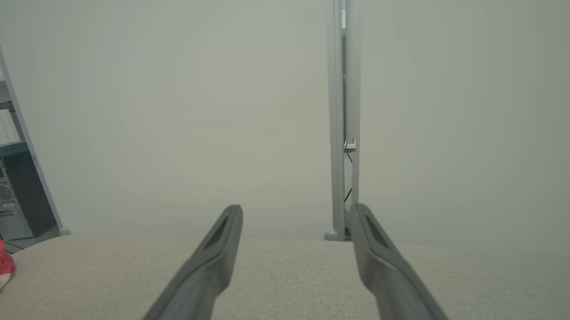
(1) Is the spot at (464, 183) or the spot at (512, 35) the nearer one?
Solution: the spot at (512, 35)
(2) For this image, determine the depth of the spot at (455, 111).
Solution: 583 mm
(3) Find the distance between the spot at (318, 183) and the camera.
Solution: 700 mm
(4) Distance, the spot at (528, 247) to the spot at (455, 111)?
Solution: 382 mm
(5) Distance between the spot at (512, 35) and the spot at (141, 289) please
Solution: 801 mm
